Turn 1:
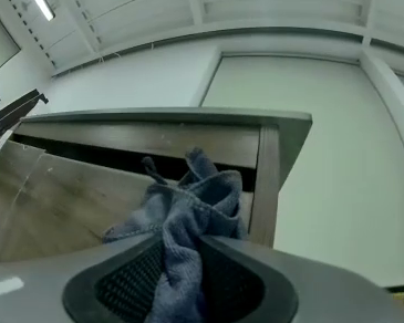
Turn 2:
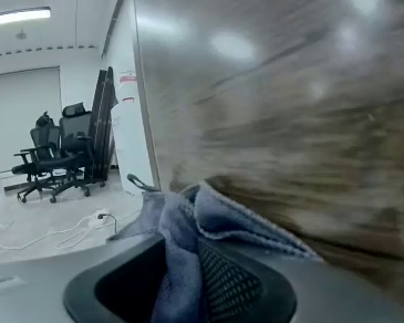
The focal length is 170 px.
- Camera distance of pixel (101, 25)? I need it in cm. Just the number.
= 209.1
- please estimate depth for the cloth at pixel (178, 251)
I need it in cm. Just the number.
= 10.0
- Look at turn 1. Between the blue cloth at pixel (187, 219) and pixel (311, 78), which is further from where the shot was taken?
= pixel (311, 78)
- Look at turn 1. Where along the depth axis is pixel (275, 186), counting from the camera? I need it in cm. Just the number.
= 12.8
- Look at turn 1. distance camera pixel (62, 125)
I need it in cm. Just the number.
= 26.9
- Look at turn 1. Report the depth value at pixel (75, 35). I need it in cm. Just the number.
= 191.7
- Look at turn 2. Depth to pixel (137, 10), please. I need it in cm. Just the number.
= 12.7
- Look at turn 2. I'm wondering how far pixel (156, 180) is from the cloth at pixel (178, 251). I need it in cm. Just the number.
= 8.0
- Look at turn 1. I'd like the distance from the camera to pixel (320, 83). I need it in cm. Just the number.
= 117.8
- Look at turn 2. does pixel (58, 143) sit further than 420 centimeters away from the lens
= no
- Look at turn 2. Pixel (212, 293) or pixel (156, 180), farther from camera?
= pixel (156, 180)
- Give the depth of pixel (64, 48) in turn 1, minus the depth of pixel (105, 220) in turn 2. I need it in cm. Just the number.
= 124.4
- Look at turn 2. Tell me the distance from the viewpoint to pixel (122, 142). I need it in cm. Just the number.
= 131.3
